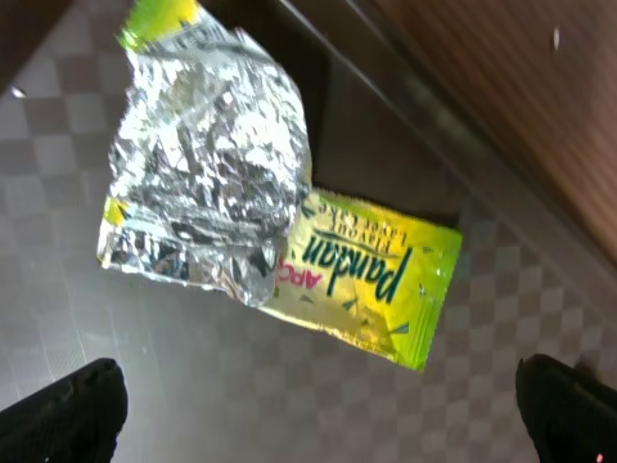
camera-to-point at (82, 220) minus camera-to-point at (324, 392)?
-1.4 inches

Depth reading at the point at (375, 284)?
6.4 inches

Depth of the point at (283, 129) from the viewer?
5.3 inches

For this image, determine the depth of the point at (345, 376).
7.3 inches

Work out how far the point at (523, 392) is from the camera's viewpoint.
3.7 inches

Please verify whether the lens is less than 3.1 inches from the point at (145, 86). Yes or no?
no

